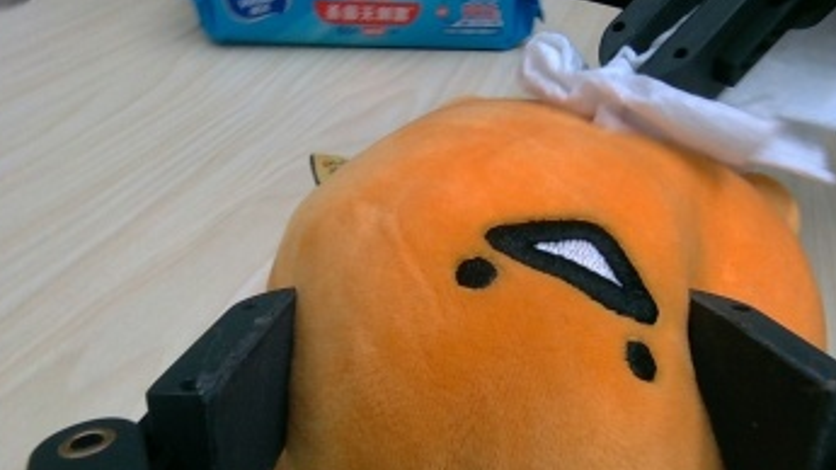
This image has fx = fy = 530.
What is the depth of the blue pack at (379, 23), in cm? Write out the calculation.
Physical size ≈ 19.6 cm
Edge pixels: (202, 23), (531, 23)
Apparent size = 531 − 202 = 329 px
Distance from the camera = focal length × physical size / apparent size = 530 × 19.6 / 329 = 31.6 cm
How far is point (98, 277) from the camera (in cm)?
18.4
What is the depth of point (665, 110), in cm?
11.3
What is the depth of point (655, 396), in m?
0.069
